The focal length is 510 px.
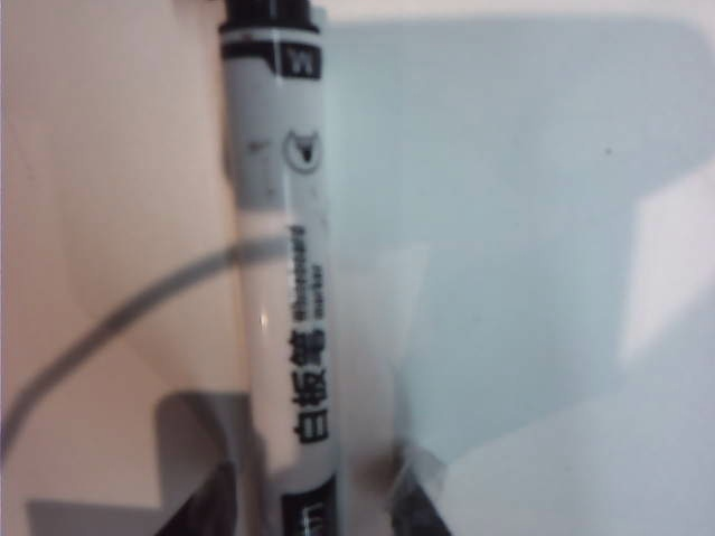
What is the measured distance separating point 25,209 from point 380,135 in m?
0.07

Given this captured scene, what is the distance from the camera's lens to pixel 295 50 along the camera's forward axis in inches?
2.92

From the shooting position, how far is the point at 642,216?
8.4 cm

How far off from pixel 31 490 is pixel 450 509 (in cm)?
9.1

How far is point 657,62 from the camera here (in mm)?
78

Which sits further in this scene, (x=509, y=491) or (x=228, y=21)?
(x=509, y=491)

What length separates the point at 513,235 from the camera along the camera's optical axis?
0.286 feet

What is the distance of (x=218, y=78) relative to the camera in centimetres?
8.5

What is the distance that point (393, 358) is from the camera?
0.10m

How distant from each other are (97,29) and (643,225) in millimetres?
97

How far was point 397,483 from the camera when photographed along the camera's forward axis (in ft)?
0.31

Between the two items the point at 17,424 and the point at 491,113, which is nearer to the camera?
the point at 491,113

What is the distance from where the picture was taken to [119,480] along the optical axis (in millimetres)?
110

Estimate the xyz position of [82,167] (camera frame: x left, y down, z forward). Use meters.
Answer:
(0.049, -0.018, 0.092)

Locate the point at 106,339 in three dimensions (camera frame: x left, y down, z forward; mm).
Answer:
(49, 14, 101)

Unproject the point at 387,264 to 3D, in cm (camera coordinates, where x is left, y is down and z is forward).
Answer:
(-0.5, -0.1, 9.1)

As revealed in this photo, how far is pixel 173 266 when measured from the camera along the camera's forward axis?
0.312 feet

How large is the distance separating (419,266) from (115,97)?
0.197 ft

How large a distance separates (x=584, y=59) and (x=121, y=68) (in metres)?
0.08

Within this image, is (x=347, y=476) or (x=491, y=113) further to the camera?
(x=347, y=476)

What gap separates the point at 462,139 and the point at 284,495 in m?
0.07
